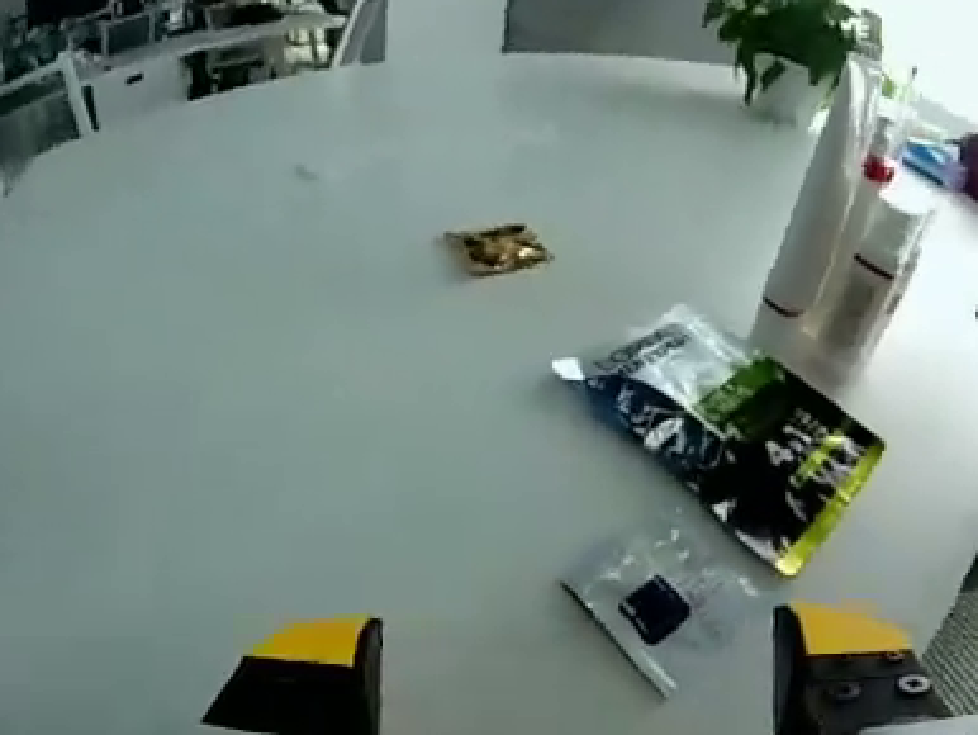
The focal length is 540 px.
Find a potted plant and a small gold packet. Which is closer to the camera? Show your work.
Potted plant: at (791, 39), depth ~ 78.7 cm
Small gold packet: at (497, 249), depth ~ 37.8 cm
Depths: 37.8 < 78.7
Closer to the camera: small gold packet
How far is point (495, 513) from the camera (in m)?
0.220
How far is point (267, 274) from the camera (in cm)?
32.9
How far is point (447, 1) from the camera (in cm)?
233.8
